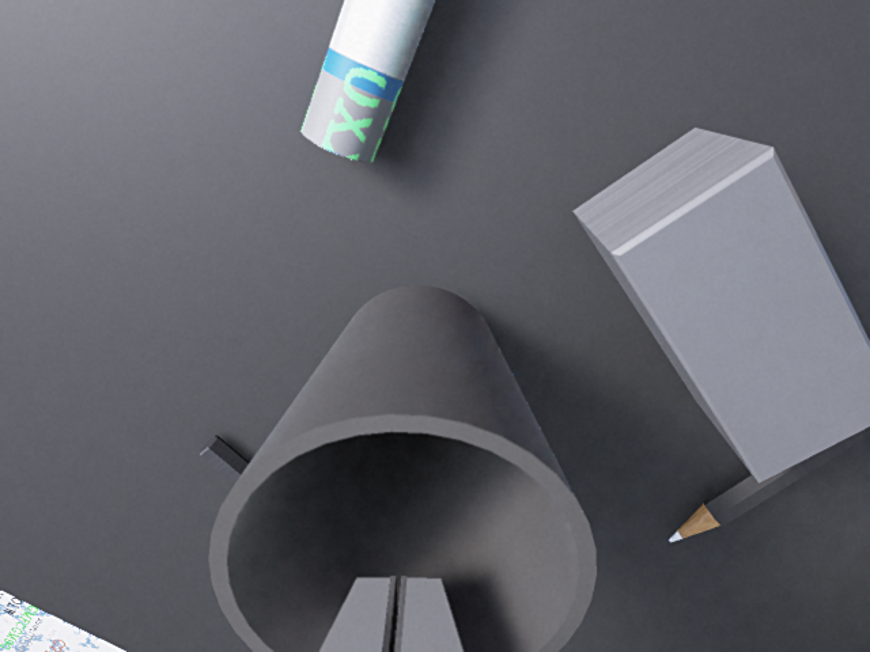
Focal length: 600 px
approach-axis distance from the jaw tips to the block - 3 centimeters
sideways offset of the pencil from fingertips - 10 centimeters to the right
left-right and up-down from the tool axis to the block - 7 centimeters to the right, then 5 centimeters up
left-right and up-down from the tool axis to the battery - 1 centimeter to the left, then 10 centimeters up
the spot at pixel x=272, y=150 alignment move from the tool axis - 4 centimeters to the left, then 8 centimeters up
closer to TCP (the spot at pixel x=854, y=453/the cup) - The cup
